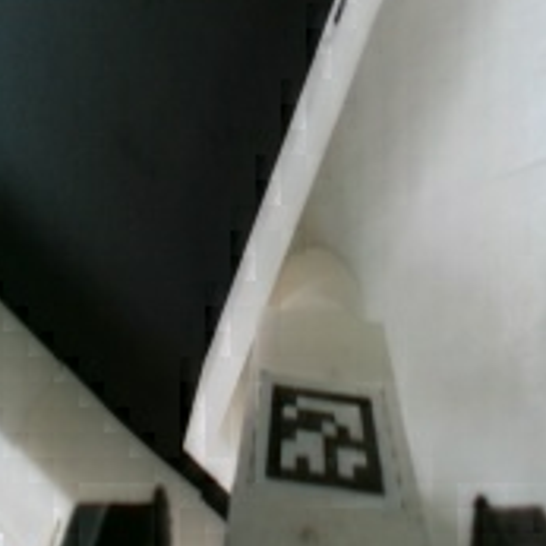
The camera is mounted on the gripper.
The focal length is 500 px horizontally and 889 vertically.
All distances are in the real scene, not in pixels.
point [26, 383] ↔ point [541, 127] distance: 156mm
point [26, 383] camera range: 153mm
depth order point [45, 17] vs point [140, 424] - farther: point [140, 424]
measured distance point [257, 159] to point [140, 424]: 64mm
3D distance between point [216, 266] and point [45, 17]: 62mm
